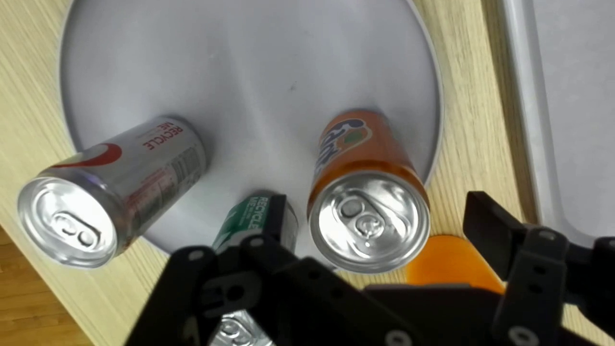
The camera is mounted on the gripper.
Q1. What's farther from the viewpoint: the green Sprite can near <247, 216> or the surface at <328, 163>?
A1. green Sprite can near <247, 216>

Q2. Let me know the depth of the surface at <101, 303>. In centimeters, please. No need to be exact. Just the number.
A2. 35

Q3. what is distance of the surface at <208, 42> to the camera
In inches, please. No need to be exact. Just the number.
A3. 9

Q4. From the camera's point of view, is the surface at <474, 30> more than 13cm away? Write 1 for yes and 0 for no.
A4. 1

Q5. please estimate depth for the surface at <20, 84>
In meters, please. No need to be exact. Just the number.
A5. 0.26

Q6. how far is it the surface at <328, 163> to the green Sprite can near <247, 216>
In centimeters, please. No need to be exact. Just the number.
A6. 9

